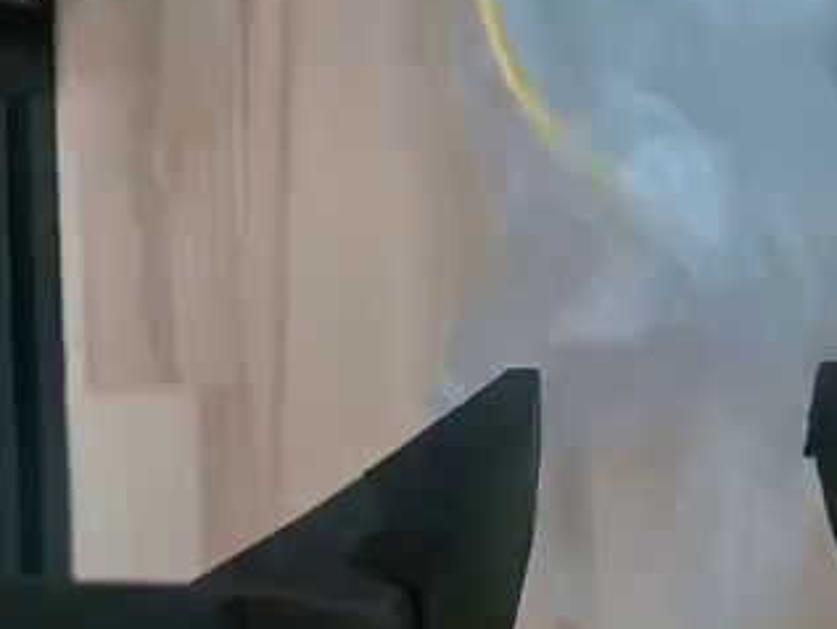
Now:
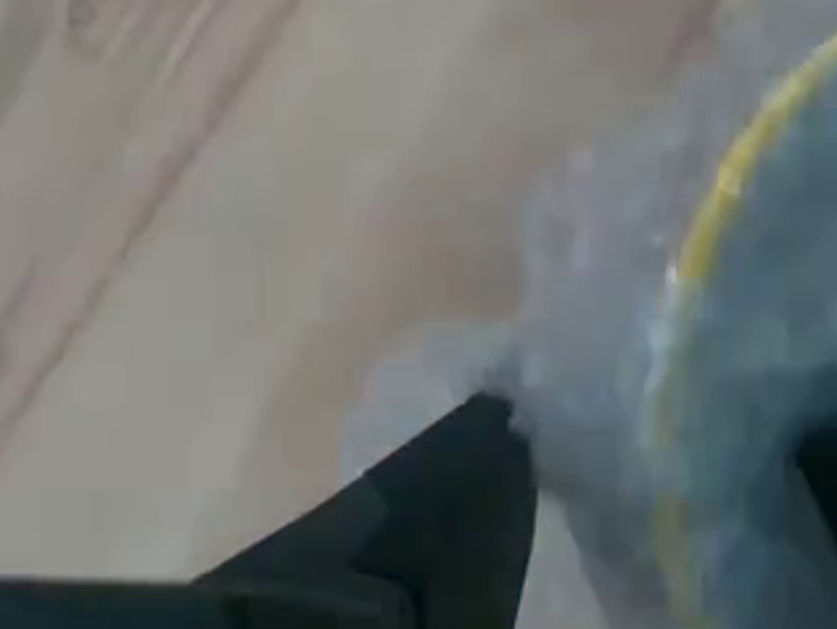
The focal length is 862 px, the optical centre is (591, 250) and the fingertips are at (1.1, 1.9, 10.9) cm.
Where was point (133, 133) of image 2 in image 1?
[242, 222]
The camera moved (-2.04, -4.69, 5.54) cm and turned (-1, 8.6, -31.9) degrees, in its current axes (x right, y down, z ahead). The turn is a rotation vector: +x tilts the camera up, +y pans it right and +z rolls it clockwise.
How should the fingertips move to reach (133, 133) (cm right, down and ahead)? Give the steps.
In image 1: (242, 222)
Lens distortion: small
Without the rotation = (242, 222) rotated by (1, -8.6, 31.9) degrees = (165, -25)
Shift in y = -25 − 133 = -158 px
Pixels from centre = -25 − 250 = -275 px
Depth = (focal length × move down − pixels from centre × move ahead) / shift = (862 × (-4.69) − (-275) × 5.54) / (-158) = (-4042.78 − (-1523.5)) / (-158) = -2519.28 / (-158) = 15.9 cm
Right of the camera = (x − centre x) × depth / focal length = (133 − 591) × 15.9 / 862 = -8.4 cm
Down from the camera = (y − centre y) × depth / focal length = (133 − 250) × 15.9 / 862 = -2.2 cm
Offset = (right, down, depth) − fingertips = (-8.4, -2.2, 15.9) − (1.1, 1.9, 10.9) = (-9.5, -4.1, 5.0) cm
Between the fingers? no
